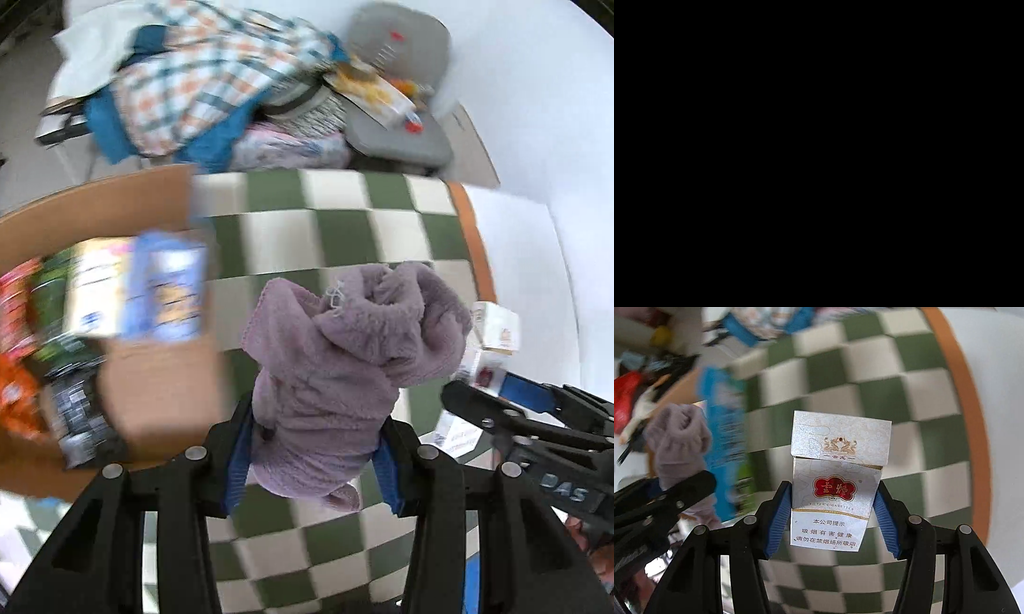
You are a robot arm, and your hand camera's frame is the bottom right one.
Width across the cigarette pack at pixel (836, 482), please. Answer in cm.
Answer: 5.1 cm
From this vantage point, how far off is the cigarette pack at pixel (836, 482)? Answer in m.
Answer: 0.103 m
